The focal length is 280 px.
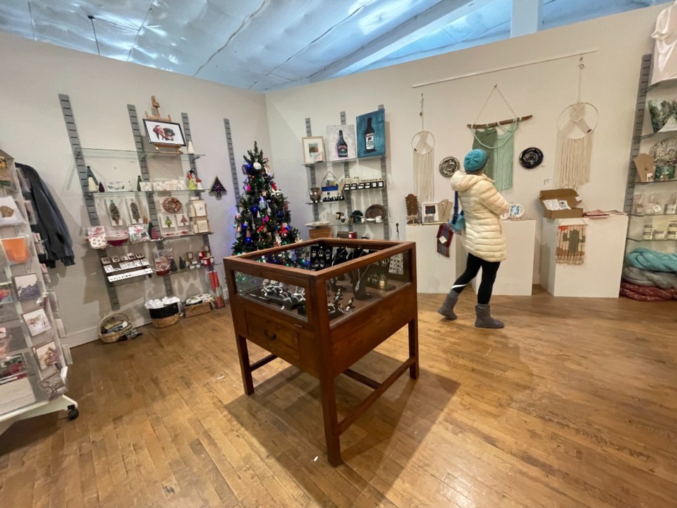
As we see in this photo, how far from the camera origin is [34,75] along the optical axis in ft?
8.35

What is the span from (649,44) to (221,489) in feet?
16.9

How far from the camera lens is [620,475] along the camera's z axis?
3.98 feet

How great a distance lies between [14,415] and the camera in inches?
65.7

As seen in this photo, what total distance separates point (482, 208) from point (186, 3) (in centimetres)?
361

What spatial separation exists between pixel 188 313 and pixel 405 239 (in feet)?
9.89

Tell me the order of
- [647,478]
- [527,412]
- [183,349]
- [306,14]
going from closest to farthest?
[647,478]
[527,412]
[183,349]
[306,14]

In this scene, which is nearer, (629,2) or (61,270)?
(61,270)

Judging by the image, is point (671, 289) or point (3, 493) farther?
point (671, 289)

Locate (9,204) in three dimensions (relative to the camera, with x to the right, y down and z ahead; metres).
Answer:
(-2.03, -0.31, 1.70)

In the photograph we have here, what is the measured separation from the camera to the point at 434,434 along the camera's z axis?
1.49 m

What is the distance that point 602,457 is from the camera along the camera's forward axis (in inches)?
51.2

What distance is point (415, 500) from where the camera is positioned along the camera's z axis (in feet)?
3.86

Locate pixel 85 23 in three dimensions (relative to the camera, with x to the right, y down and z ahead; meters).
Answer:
(-2.86, -2.61, 3.12)

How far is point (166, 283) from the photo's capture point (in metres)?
3.44

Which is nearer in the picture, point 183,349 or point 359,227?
point 183,349

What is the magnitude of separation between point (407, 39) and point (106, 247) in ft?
16.2

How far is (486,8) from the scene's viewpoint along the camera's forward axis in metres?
3.80

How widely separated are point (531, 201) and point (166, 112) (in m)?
4.60

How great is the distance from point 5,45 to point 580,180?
5.86 m

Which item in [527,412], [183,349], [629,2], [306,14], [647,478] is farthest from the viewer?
[629,2]

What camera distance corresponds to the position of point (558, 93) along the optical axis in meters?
3.13

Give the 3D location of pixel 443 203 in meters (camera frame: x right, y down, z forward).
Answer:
(1.38, -0.66, 3.61)
